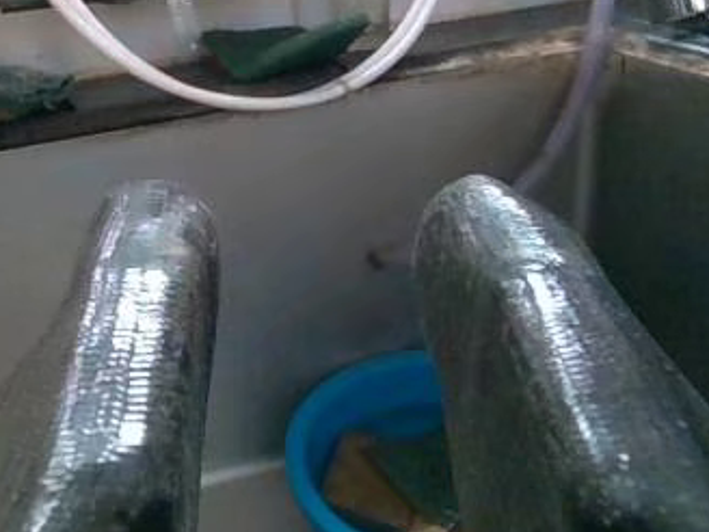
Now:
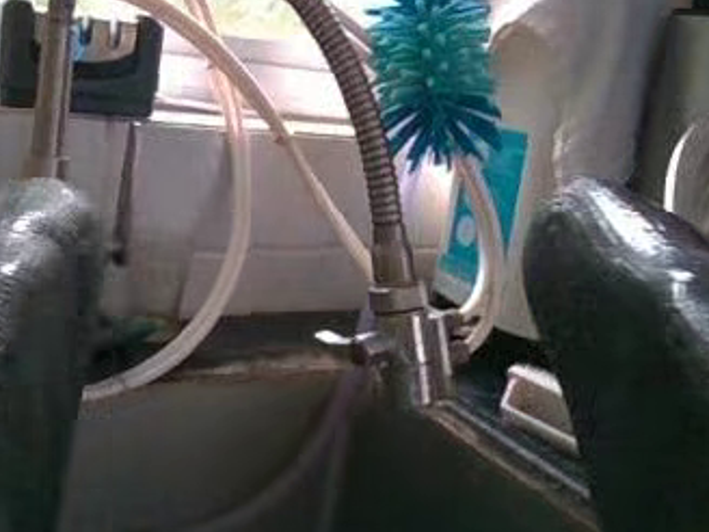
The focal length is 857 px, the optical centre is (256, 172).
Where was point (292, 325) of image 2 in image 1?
[516, 18]
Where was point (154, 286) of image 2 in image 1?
out of view
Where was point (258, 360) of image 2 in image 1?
[484, 51]
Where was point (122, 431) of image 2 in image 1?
[349, 141]
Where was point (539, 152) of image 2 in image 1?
out of view
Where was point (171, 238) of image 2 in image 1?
out of view
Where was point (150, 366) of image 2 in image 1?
[368, 66]
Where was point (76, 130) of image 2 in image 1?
out of view
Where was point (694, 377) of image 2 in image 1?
on the gripper
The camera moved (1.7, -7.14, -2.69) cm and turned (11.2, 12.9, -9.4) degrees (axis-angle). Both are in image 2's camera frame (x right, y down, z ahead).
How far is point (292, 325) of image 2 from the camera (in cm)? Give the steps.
In image 1: (516, 18)
Lens distortion: small
With the camera's turn undone = (516, 18) rotated by (-11.2, -12.9, 9.4) degrees = (321, 217)
Parallax in y = 217 - 325 = -108 px
Pixels from centre = 217 - 172 = 45 px
Depth = (focal length · move down - pixels from centre · move ahead) / parallax = (857 · (-7.14) - 45 · (-2.69)) / (-108) = (-6118.98 - (-121.05)) / (-108) = -5997.93 / (-108) = 55.5 cm
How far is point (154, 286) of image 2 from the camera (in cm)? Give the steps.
In image 1: out of view, so can't triangulate
Depth ≈ 50.2 cm
